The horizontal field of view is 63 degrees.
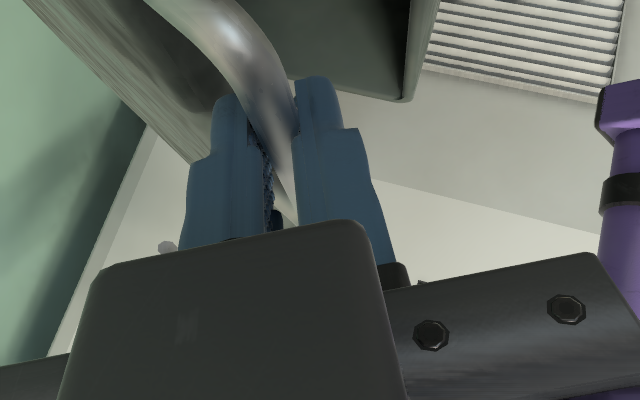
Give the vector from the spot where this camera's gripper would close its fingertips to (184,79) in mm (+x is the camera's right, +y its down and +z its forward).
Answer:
(-29, -13, -3)

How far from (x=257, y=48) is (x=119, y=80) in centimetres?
25.8

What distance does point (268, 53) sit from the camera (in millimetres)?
105

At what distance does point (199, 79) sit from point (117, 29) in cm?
2.6

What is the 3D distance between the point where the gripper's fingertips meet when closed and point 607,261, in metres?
0.177

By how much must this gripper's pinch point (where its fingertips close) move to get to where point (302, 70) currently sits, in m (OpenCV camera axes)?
(-0.008, -0.120, 0.416)

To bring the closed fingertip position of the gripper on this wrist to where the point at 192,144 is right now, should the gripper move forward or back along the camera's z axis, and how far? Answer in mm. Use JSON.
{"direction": "forward", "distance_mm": 120}

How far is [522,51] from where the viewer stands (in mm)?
796

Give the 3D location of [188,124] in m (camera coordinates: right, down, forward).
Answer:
(-0.052, -0.030, 0.205)

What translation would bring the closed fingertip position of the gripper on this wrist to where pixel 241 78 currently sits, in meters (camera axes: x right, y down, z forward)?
(-0.004, -0.002, -0.051)

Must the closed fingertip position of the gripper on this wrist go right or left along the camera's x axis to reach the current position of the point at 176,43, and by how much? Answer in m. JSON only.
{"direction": "left", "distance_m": 0.027}

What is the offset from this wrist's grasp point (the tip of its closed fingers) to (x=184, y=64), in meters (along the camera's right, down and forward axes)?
(-0.027, -0.016, -0.008)

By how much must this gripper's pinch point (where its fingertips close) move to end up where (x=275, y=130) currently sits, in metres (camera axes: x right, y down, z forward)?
(0.001, 0.006, -0.031)

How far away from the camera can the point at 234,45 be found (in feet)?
0.332

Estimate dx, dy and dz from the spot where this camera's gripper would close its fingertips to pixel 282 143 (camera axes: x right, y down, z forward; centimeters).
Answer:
(0.2, 0.8, -2.4)

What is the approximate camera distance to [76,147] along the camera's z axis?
2.826 feet

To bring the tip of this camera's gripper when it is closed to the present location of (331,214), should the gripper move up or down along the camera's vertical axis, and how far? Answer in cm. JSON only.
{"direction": "down", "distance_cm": 2.5}

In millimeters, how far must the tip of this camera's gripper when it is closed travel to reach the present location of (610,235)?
179

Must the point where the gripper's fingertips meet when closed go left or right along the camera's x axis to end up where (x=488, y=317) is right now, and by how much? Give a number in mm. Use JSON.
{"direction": "right", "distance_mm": 34}
